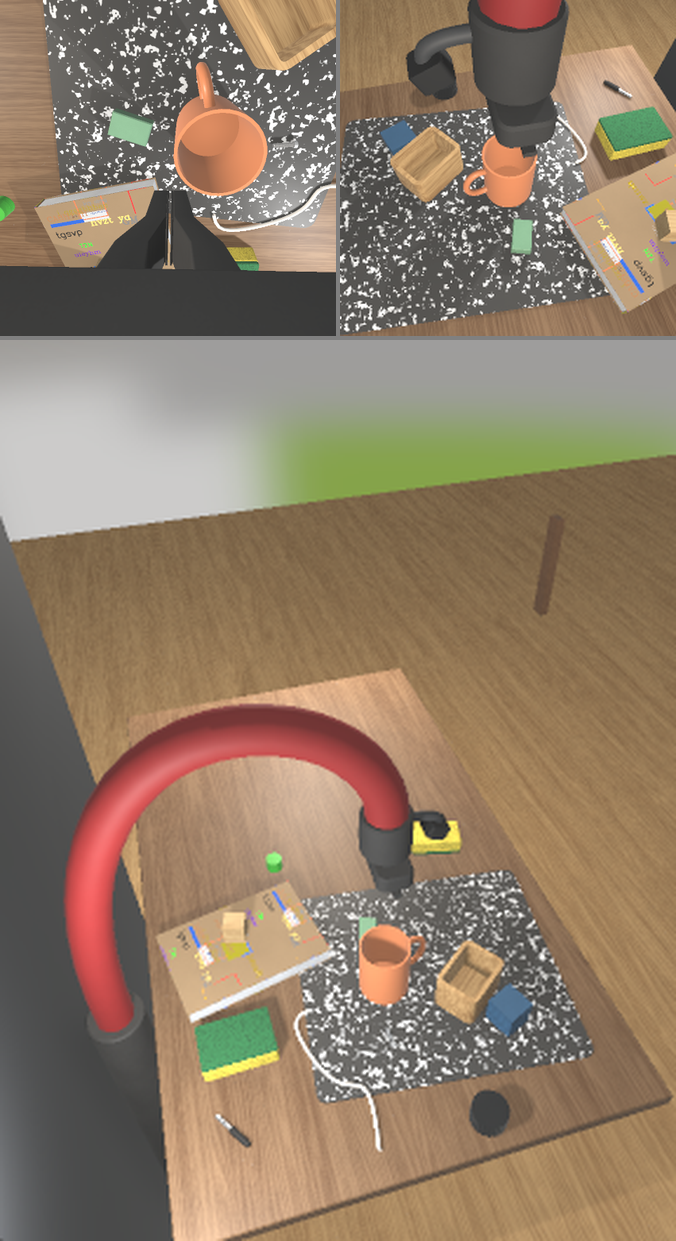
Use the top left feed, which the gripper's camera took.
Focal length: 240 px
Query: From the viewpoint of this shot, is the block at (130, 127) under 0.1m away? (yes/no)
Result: no
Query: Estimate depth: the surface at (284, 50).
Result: Roughly 248mm.
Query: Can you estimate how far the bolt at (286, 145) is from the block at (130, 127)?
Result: Around 192mm.
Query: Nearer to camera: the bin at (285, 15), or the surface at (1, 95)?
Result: I'd say the bin at (285, 15).
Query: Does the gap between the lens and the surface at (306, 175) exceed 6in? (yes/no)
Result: yes
